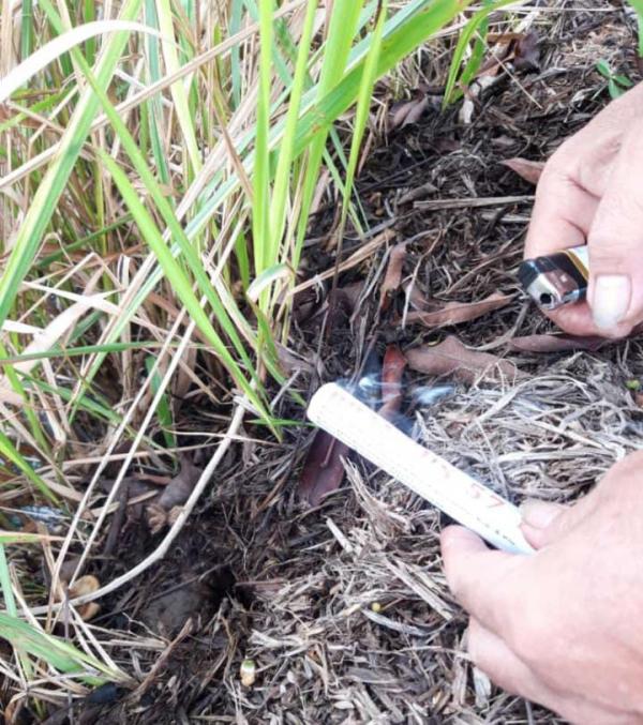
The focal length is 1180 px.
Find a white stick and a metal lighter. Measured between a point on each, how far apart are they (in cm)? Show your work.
White stick: pixel (419, 469), depth ≈ 47.7 cm
Metal lighter: pixel (556, 277), depth ≈ 48.1 cm
Gap across the image ≈ 9.6 cm
Depth gap = 48.1 - 47.7 = 0.4 cm
Total distance = √(gap across the image² + depth gap²) = √(9.6² + 0.4²) = 9.6 cm
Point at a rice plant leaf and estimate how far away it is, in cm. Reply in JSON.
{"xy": [178, 278], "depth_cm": 45.4}
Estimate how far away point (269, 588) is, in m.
0.502
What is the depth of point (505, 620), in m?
0.414
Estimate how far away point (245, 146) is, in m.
0.484
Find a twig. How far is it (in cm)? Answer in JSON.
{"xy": [173, 529], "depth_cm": 51.8}
